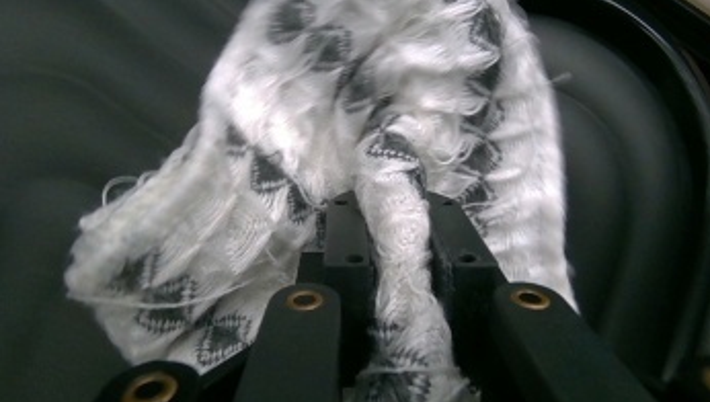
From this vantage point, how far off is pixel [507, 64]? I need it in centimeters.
Pixel [507, 64] sits about 12.3 cm away.
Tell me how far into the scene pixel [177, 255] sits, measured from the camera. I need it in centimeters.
10.4 cm or so.
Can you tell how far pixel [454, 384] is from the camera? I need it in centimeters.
Close to 7.5 cm.
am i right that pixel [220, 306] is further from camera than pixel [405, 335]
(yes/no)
Yes.
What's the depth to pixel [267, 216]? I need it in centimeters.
Estimated at 11.0 cm.
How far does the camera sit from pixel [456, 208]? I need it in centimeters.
9.8 cm.
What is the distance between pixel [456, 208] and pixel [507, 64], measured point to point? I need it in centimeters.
Around 5.1 cm.
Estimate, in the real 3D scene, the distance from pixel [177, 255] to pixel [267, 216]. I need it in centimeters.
Estimated: 2.3 cm.
